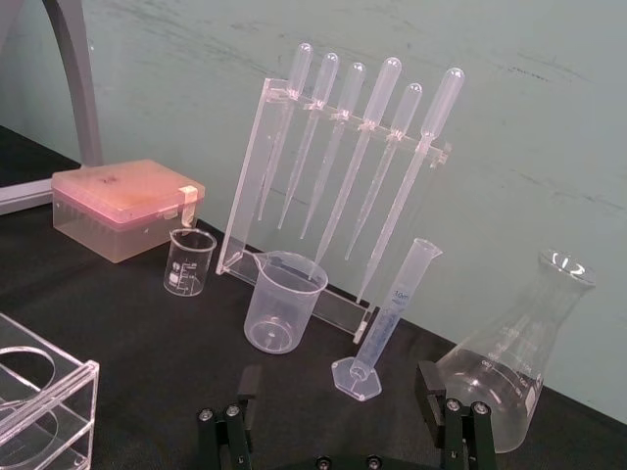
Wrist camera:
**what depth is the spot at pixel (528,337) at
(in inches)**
11

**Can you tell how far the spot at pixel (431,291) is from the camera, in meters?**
0.66

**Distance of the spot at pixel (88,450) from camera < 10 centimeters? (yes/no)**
no

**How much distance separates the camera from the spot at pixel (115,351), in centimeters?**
27

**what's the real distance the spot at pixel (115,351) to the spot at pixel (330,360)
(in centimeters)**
17

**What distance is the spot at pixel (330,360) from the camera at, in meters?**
0.33

